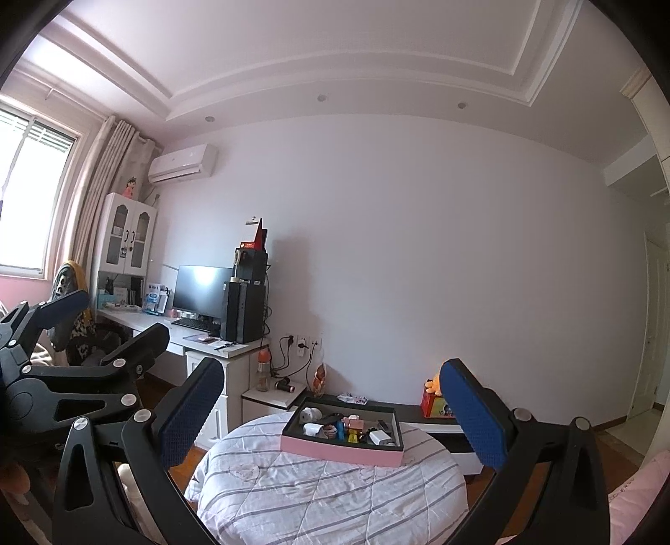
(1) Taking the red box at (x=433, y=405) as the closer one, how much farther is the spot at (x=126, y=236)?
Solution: roughly 0.45 m
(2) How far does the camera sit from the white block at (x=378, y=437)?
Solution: roughly 0.56 m
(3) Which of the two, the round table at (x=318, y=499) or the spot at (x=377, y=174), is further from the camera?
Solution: the spot at (x=377, y=174)
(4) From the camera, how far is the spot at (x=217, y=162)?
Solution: roughly 2.00 m
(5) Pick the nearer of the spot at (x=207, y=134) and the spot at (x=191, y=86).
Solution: the spot at (x=191, y=86)
